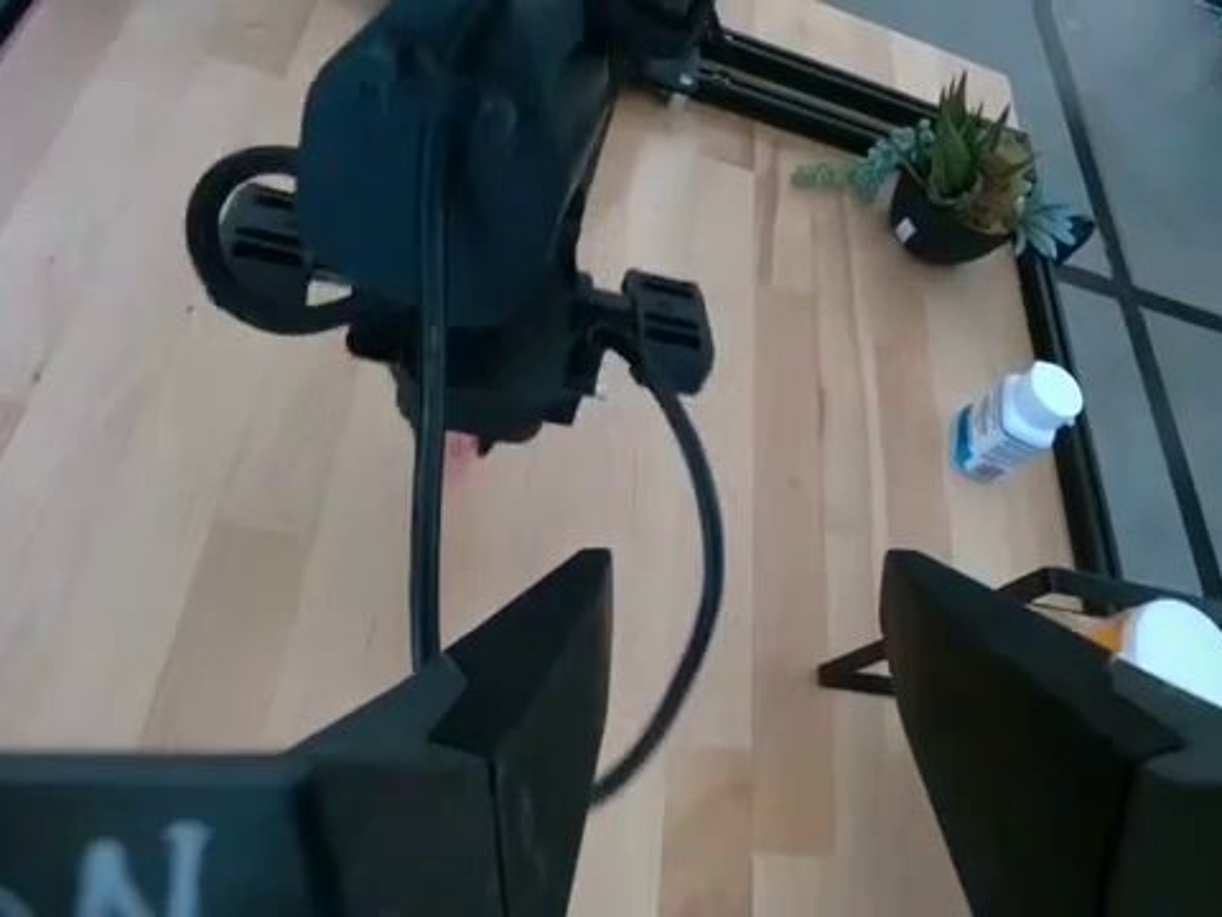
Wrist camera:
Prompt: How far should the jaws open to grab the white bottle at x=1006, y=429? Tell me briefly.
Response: Something like 0.050 m.

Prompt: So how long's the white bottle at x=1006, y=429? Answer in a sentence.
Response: I'd say 0.093 m.

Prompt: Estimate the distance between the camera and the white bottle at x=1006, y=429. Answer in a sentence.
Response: I'd estimate 0.524 m.

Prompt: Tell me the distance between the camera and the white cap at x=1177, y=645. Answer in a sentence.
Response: It's about 0.272 m away.

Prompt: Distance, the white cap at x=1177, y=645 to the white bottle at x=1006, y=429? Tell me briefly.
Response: Straight line: 0.269 m.

